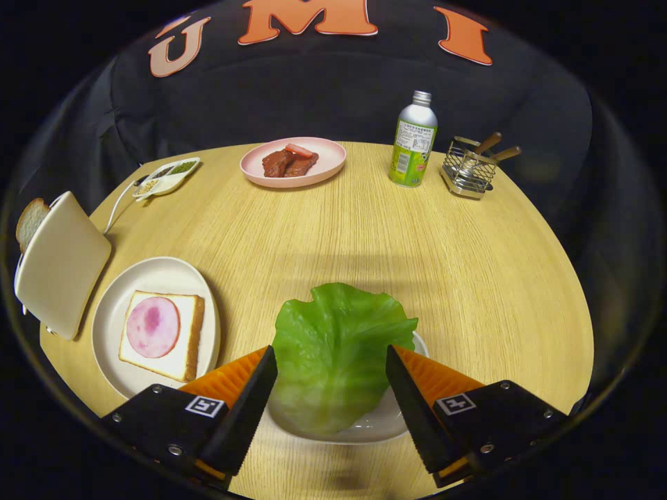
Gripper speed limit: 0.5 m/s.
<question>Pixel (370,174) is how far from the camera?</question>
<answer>0.390 m or so.</answer>
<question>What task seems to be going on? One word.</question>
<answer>Cooking</answer>
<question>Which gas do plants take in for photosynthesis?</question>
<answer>Carbon dioxide</answer>
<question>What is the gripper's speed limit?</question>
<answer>0.5 m/s</answer>
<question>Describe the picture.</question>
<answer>A two-jawed gripper is at a green leaf over a plate on a wooden table, with bread topped by a pink slice, a plate of brown food, a bottle and a toaster around it.</answer>
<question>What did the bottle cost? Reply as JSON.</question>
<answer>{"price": null, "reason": "can't tell from the photo"}</answer>
